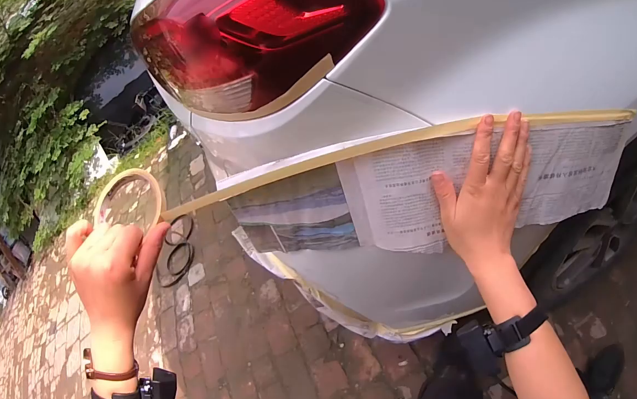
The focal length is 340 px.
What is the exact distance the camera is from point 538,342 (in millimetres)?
285

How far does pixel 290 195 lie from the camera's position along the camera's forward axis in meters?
0.400

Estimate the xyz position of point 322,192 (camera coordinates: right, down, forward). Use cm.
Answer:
(0.5, -0.8, 39.3)

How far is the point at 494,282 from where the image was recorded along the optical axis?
12.84 inches

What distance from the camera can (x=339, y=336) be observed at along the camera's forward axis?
119.6 cm

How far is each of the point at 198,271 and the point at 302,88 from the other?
5.392 feet

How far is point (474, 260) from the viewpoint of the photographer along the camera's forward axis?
348mm

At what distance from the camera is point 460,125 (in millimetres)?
322

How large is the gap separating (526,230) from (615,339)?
91.4cm

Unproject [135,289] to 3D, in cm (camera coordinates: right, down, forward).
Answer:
(-18.3, 8.0, 29.0)

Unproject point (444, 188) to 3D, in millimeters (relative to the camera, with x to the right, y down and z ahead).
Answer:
(136, -14, 353)

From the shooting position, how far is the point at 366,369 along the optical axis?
106.5 centimetres

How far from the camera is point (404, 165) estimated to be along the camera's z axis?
0.355 metres

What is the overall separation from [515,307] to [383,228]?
18.0cm

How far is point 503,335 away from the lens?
310 millimetres
